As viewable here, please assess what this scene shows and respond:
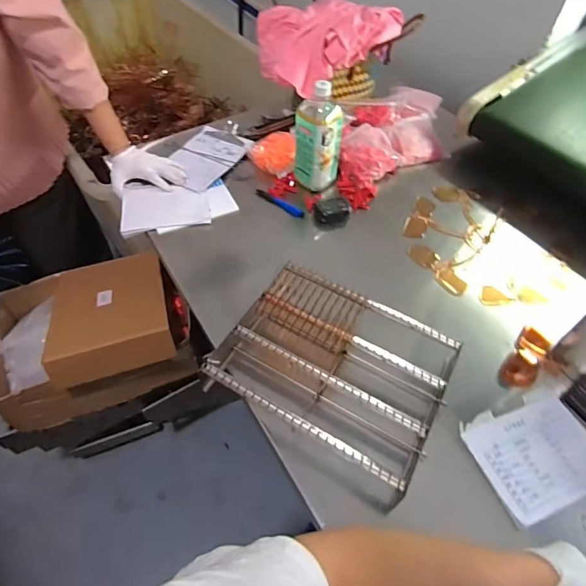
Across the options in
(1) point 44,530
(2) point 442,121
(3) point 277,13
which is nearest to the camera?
(3) point 277,13

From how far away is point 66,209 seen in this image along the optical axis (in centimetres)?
113.0

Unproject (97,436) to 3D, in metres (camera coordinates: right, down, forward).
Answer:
(-0.571, 0.414, 1.268)

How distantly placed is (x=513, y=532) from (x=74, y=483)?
4.135 ft

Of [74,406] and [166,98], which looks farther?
[166,98]

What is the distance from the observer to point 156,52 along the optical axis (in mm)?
2059

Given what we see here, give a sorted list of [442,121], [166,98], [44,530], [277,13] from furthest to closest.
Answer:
[166,98] → [44,530] → [442,121] → [277,13]

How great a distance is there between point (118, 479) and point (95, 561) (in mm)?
214

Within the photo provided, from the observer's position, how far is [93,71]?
0.836 m

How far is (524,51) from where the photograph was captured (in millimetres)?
1120

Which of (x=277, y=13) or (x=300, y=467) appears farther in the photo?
(x=277, y=13)

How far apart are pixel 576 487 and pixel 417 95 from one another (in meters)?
0.918

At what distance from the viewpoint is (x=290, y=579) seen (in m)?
0.330

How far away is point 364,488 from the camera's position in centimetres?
62.0

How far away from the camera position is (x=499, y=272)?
0.836 metres

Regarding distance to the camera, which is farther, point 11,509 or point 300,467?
point 11,509

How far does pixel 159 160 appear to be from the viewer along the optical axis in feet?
3.104

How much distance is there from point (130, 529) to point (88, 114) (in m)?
1.159

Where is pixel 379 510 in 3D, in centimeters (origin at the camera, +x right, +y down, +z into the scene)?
(11.7, 29.2, 60.3)

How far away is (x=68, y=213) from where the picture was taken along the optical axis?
1139mm

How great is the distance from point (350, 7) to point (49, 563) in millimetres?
1655

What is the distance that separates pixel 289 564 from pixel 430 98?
3.646ft

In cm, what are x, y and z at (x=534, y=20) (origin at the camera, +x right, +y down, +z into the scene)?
(61.1, -69.5, 108.0)
